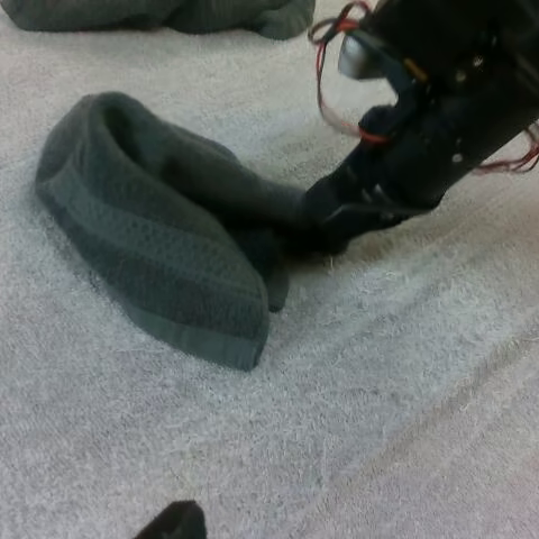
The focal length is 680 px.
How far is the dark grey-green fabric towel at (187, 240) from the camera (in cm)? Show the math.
Real size ≈ 14.7 cm
Opposite edges: (40, 162), (285, 292)
Size in the image = √((285 − 40)² + (292 − 162)²) = 277 px
Distance = focal length × real size / size in the image = 680 × 14.7 / 277 = 36.1 cm
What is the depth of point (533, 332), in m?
0.442
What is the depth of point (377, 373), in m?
0.391
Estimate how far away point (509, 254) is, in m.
0.475
